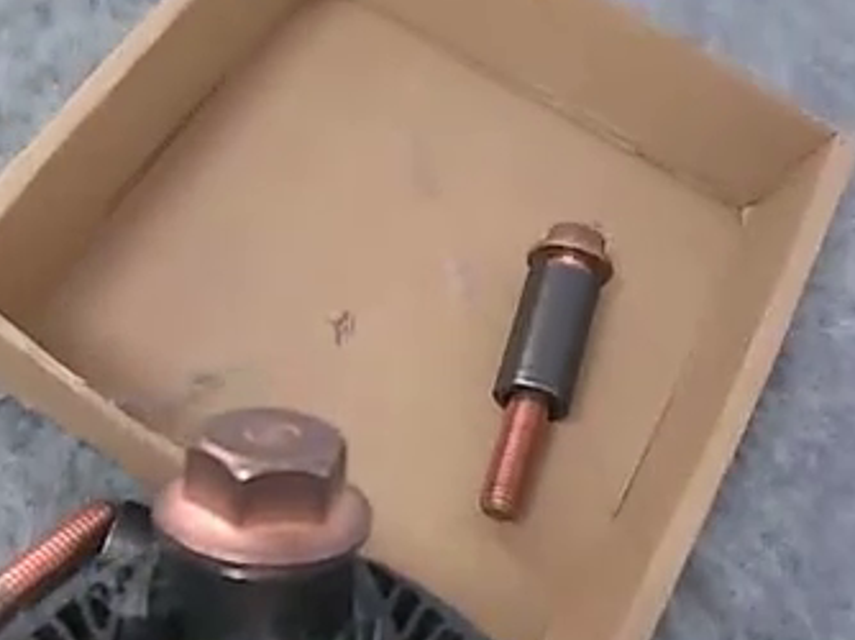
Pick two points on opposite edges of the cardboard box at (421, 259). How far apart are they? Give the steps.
Physical span: about 15.7 cm
Endpoints: (80, 88), (743, 421)
Span in the image = sqrt((743 - 80)^2 + (421 - 88)^2) = 742 px
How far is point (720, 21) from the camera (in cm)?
34.0
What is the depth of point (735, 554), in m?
0.27
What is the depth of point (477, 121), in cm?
30.8
